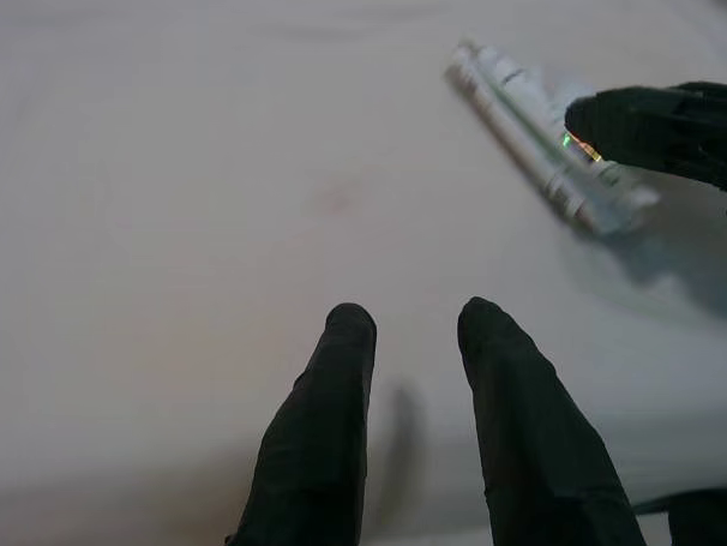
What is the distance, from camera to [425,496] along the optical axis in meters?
0.187

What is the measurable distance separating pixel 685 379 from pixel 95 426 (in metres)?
0.224

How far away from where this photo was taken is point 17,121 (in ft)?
0.872

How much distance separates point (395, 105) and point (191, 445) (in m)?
0.199

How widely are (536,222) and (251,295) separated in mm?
133

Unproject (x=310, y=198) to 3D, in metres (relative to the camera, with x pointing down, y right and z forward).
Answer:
(-0.035, -0.025, 0.234)

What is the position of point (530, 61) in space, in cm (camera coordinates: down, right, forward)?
(-12.7, 10.1, 29.3)

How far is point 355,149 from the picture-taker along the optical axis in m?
0.252

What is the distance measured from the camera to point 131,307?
20.2cm

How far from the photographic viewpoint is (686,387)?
7.42 inches

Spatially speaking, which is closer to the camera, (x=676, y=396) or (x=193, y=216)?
(x=676, y=396)

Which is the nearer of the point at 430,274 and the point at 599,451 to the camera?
the point at 599,451

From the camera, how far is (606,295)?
206 mm

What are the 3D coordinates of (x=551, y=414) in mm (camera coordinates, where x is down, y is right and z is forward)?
(19, 26, 67)

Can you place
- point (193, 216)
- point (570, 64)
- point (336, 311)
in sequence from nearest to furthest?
point (336, 311)
point (193, 216)
point (570, 64)

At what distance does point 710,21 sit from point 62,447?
0.429m

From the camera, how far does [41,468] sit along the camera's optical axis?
0.174 m

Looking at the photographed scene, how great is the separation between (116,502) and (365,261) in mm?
132

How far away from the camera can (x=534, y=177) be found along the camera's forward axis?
0.241 metres

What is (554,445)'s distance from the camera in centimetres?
6.3

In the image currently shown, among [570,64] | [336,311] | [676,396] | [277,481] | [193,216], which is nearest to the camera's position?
[277,481]

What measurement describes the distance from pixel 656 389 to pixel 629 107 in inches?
4.33

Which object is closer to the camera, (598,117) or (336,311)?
(336,311)
